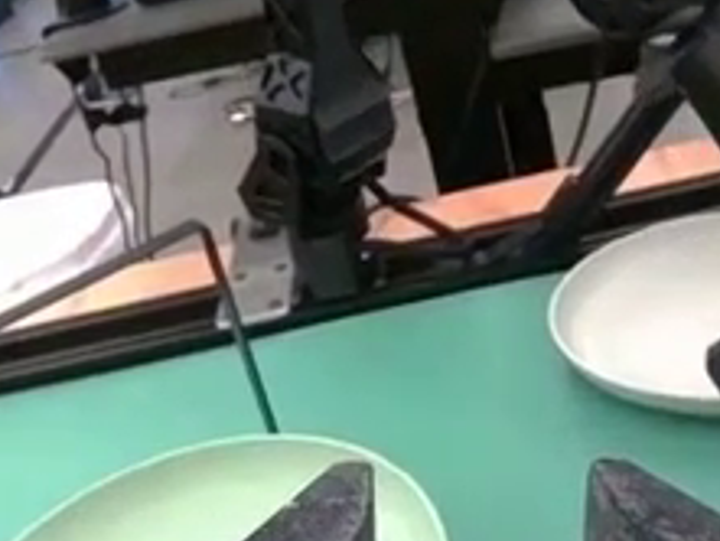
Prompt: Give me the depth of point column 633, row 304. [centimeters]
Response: It's about 62.1 centimeters away.

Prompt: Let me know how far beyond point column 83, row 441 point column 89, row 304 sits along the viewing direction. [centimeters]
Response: Around 15.1 centimeters, I think.

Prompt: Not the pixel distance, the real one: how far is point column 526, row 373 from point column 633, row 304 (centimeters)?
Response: About 8.3 centimeters.

